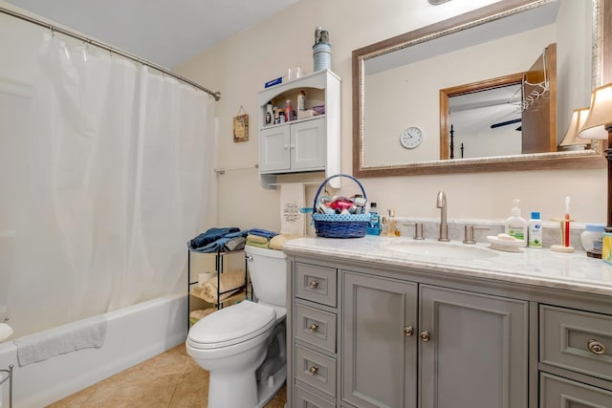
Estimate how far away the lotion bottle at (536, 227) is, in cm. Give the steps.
Edge pixels: (535, 210), (535, 247)
Physical span ≈ 14.5 cm
Apparent span = 247 - 210 = 37 px
Focal length ≈ 260 px
Depth = focal length * physical span / apparent span = 260 * 14.5 / 37 = 101.9 cm
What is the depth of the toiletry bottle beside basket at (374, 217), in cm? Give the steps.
Edge pixels: (376, 202), (373, 235)
Physical span ≈ 17.4 cm
Apparent span = sqrt((376 - 373)^2 + (235 - 202)^2) = 33 px
Depth = focal length * physical span / apparent span = 260 * 17.4 / 33 = 137.1 cm
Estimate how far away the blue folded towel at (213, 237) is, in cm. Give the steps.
Edge pixels: (189, 247), (238, 227)
Physical span ≈ 36.0 cm
Apparent span = sqrt((238 - 189)^2 + (247 - 227)^2) = 53 px
Depth = focal length * physical span / apparent span = 260 * 36.0 / 53 = 176.6 cm
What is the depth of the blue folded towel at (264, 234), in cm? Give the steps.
Edge pixels: (248, 230), (274, 236)
Physical span ≈ 17.0 cm
Apparent span = sqrt((274 - 248)^2 + (236 - 230)^2) = 27 px
Depth = focal length * physical span / apparent span = 260 * 17.0 / 27 = 163.7 cm
